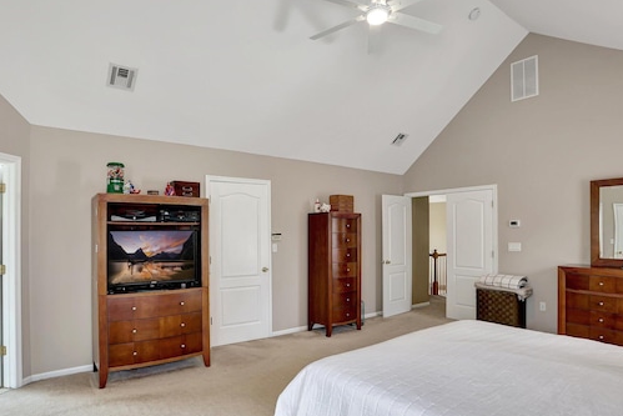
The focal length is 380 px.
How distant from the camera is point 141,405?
2.87 m

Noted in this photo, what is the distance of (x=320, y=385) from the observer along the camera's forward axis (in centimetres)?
195

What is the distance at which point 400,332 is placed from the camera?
5.17 m

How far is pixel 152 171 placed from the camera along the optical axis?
13.5 ft

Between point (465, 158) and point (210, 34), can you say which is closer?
point (210, 34)

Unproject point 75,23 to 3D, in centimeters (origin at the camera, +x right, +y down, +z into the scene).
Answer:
(-189, -147, 299)

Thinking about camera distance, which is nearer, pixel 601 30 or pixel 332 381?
pixel 332 381

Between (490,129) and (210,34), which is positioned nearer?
(210,34)

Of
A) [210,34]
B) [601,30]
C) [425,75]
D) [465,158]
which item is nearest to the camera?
[210,34]

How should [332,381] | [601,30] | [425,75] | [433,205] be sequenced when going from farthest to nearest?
[433,205], [425,75], [601,30], [332,381]

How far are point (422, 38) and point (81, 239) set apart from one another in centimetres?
429

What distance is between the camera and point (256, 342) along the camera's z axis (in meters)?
4.63

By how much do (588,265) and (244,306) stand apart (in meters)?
4.21

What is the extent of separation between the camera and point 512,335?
2719 millimetres

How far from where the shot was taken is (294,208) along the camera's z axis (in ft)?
17.4

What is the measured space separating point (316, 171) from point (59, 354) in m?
3.85

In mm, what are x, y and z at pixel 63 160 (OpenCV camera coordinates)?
(-2466, -467, 3613)

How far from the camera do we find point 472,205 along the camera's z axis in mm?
5870

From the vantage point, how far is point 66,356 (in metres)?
3.52

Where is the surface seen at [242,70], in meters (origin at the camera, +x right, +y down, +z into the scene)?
(-0.71, -1.40, 3.90)

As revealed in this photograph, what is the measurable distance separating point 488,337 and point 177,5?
350 centimetres

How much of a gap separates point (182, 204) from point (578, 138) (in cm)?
478

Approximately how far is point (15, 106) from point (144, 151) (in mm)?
1176
